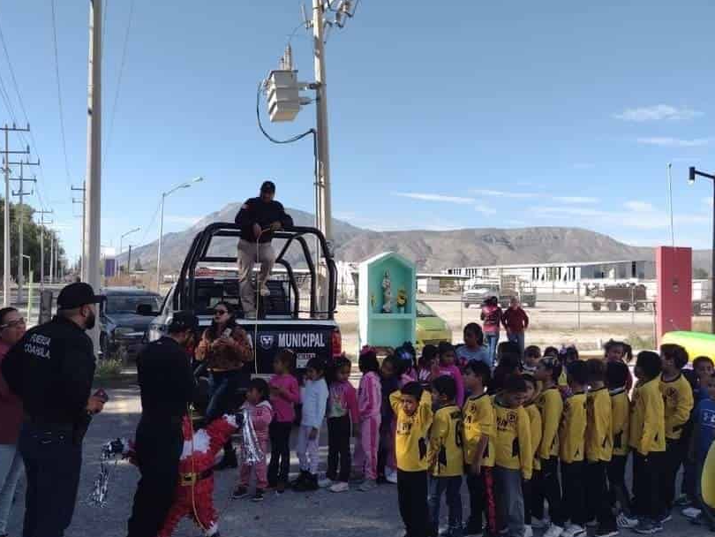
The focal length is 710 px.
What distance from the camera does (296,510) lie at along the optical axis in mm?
6090

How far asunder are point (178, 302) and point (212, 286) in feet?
3.51

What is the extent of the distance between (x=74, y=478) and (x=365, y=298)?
349 inches

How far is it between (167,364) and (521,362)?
13.2ft

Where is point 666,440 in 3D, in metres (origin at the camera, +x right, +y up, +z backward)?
(2.54, -1.41, -5.97)

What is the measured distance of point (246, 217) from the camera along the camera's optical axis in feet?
28.7

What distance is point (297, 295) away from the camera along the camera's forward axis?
10888 millimetres

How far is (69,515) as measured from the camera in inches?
170

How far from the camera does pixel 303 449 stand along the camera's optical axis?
6.81m

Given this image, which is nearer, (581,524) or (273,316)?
(581,524)

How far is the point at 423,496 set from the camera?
5.12 meters

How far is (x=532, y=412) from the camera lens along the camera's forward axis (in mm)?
5546

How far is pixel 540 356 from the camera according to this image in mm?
7691

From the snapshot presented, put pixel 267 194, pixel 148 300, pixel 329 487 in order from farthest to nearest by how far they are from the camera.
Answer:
1. pixel 148 300
2. pixel 267 194
3. pixel 329 487

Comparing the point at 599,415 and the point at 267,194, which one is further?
the point at 267,194

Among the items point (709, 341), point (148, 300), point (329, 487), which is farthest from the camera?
point (148, 300)

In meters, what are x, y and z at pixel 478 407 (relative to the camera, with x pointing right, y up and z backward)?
(0.89, -1.02, -5.28)

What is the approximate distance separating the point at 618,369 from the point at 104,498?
442 centimetres

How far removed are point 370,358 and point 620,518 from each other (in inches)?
101

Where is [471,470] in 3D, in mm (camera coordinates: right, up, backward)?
(836, -1474, -5292)

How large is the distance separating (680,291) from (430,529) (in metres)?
14.9

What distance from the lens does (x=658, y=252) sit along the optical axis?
18283 mm

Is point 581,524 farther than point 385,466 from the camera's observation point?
No
